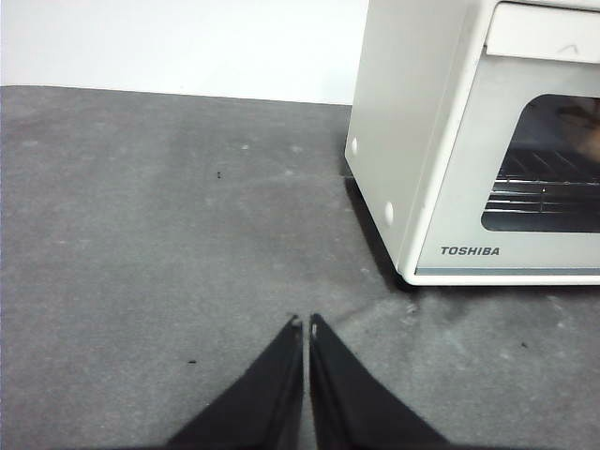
Q: Work out how far point (167, 252) is from the camera's viewpoint.
A: About 0.333m.
Q: Is the distance from the camera to point (442, 162) smaller than the distance from the camera to point (382, 120)?
A: Yes.
Q: I'm wondering how far point (167, 252) is from point (343, 110).
A: About 0.440m.
Q: When you look at this picture and think about how far things are from the camera, which would you say is nearer, point (343, 110) or point (52, 328)?
A: Point (52, 328).
Q: Could you check if point (401, 233) is closer to the camera than 0.1m?
A: No.
Q: distance from camera to point (36, 345)?
A: About 0.248m.
Q: Tell me how far it is between point (401, 233) and point (52, 328).
A: About 0.228m.
